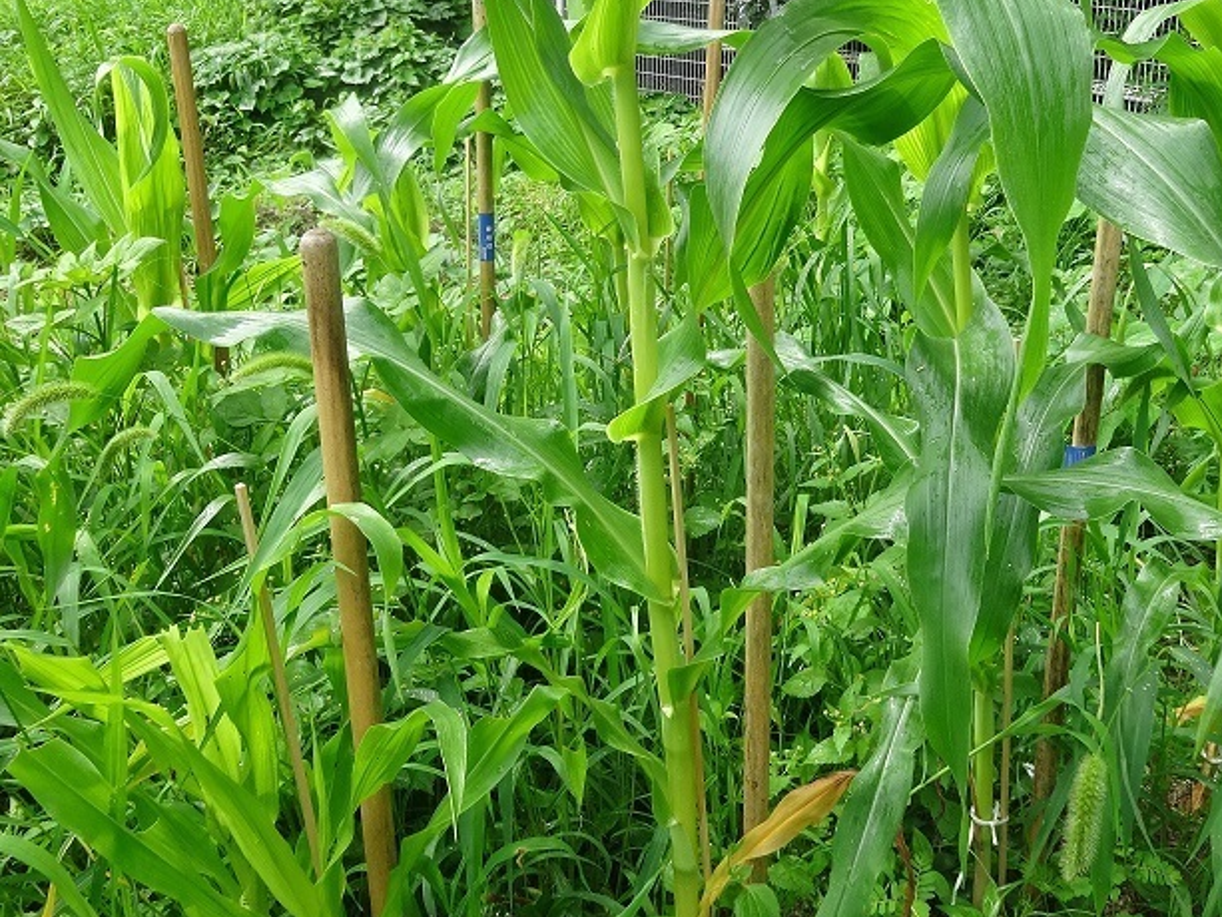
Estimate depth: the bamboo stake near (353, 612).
1.28 meters.
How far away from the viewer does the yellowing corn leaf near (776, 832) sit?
1.43 meters.
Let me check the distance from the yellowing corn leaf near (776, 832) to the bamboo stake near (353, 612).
0.49 meters.
